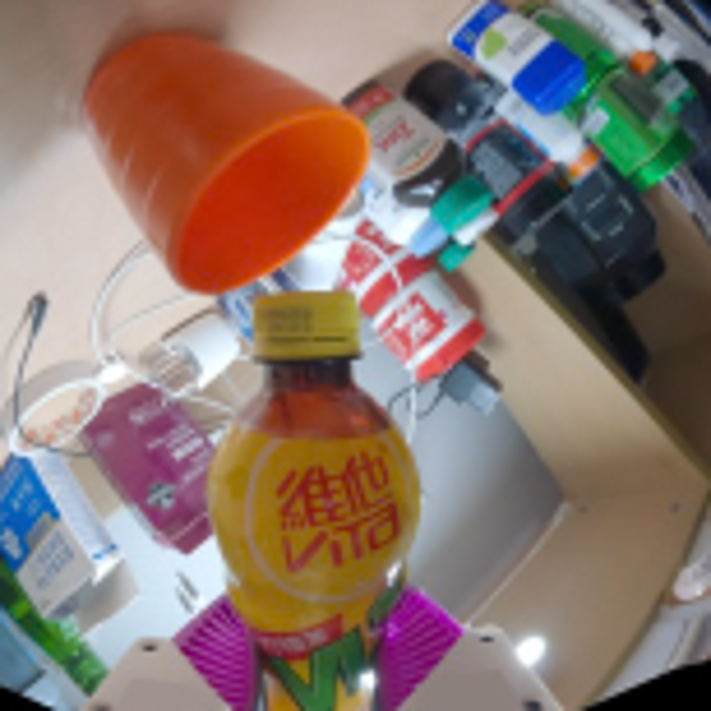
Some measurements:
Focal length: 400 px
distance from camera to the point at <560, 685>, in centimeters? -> 21.1 centimeters
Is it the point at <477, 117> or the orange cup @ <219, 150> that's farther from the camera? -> the point at <477, 117>
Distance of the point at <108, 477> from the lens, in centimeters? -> 30.5 centimeters
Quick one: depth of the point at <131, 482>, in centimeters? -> 29.7 centimeters
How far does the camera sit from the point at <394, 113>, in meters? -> 0.229 meters
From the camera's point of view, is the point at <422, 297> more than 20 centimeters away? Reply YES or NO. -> YES
